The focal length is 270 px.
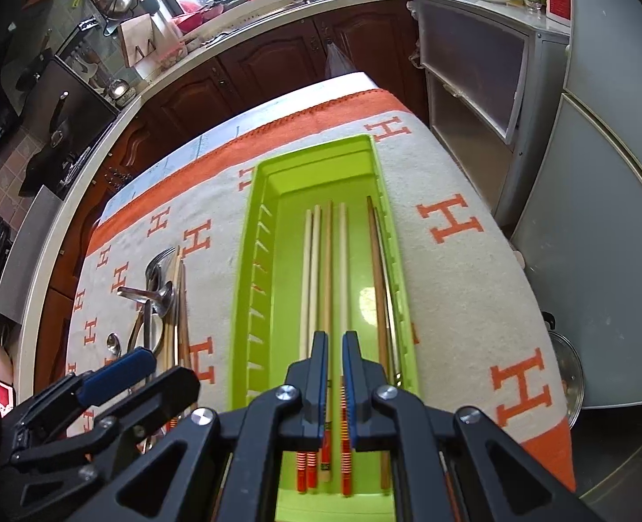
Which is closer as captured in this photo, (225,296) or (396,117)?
(225,296)

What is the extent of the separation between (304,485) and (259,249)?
19.4cm

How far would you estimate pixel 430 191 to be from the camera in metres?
0.23

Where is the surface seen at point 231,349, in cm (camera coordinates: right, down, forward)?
(-6.1, 5.9, 16.8)

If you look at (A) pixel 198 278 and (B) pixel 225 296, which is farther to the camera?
(A) pixel 198 278

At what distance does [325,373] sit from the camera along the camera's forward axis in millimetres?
90

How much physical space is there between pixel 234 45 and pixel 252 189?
0.88 metres

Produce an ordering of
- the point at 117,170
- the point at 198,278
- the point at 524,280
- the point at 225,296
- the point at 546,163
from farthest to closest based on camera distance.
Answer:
the point at 117,170
the point at 546,163
the point at 198,278
the point at 225,296
the point at 524,280

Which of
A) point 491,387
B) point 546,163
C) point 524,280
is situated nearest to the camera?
point 491,387

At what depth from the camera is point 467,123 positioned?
721 mm

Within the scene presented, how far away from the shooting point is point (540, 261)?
544 mm

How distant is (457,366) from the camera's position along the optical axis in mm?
160

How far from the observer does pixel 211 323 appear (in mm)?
242

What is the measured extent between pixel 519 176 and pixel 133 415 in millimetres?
809

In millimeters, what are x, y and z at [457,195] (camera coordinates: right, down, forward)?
(126, -62, 224)

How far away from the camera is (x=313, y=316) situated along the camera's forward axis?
20.7 centimetres

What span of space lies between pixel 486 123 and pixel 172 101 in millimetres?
1101

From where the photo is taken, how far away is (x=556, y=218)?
0.43 meters

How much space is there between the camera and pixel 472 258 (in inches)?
7.55

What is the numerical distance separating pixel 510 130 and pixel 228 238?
64.1 centimetres

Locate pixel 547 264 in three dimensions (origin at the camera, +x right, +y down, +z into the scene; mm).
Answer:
(574, 4, 512)

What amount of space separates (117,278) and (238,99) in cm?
86.7

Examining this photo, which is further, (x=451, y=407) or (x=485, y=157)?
(x=485, y=157)
